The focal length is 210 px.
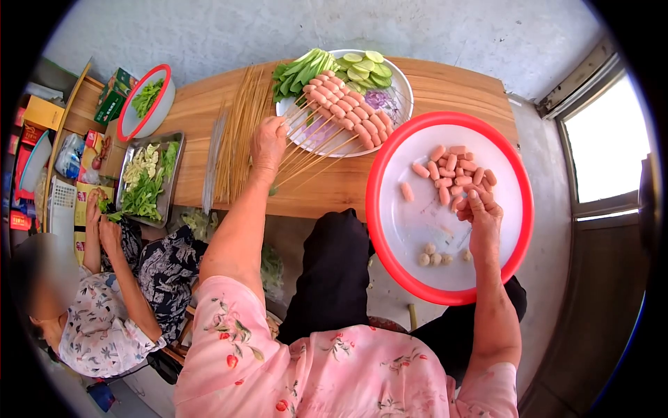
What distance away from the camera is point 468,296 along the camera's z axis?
0.321 metres

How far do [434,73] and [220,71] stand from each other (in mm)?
993

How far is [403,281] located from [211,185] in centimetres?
54.8

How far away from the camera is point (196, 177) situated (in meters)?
0.569

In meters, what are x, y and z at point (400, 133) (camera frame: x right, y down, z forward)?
(0.128, -0.134, 0.356)

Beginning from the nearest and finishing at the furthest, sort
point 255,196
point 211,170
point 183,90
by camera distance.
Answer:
point 255,196 → point 211,170 → point 183,90

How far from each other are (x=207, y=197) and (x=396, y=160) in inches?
20.21

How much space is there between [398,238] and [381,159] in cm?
18.3

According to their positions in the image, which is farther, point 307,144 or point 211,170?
point 211,170

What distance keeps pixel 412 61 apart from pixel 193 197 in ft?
2.557

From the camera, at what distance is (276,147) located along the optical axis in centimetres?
37.8

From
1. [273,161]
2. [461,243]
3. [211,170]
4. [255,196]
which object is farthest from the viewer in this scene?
[211,170]

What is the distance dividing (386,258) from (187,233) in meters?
0.462

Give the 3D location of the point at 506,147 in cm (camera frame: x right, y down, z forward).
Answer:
(37.1, -12.7, 32.2)

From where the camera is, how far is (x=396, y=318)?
27.81 inches

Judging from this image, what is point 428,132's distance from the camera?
1.453ft

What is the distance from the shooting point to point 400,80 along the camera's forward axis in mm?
482

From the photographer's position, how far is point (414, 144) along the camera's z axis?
17.86 inches

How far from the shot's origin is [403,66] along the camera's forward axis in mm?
500

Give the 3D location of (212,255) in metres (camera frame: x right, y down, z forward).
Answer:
(-0.159, 0.064, 0.253)

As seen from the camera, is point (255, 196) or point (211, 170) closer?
point (255, 196)

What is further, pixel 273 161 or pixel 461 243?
pixel 461 243

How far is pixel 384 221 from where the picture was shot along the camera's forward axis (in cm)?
43.5
